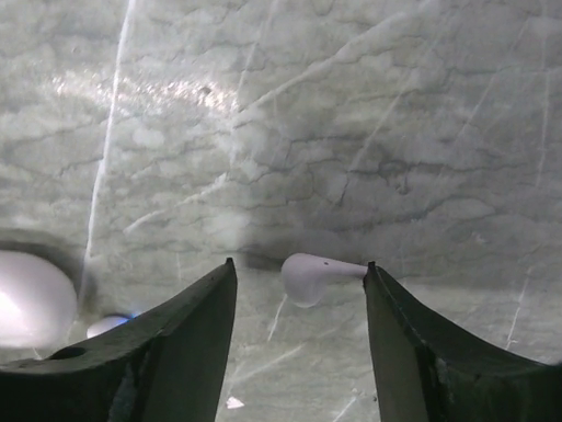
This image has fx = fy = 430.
estimated 3D distance, point <458, 137> to point <222, 71>: 0.071 meters.
estimated depth of point <445, 88>: 0.117 meters.
depth order point <178, 350> vs point <222, 71> - farther: Point <222, 71>.
point <178, 350>–point <239, 2> distance: 0.087 meters.
